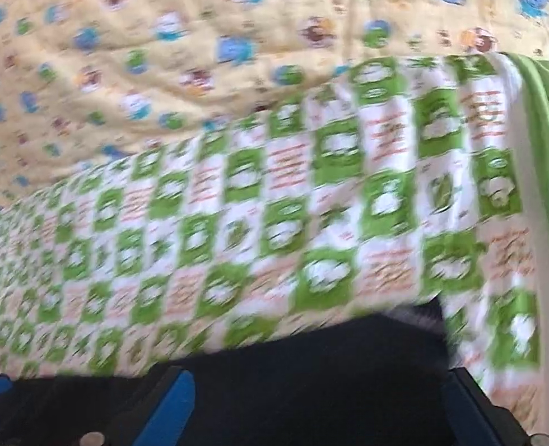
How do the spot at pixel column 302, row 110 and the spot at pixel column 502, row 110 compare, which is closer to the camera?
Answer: spot at pixel column 502, row 110
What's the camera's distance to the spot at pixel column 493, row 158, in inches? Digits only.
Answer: 7.3
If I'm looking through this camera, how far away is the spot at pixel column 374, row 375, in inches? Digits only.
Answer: 5.6
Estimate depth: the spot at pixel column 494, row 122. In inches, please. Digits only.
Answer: 7.5
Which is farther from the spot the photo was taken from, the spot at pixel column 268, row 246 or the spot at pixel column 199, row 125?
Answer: spot at pixel column 199, row 125
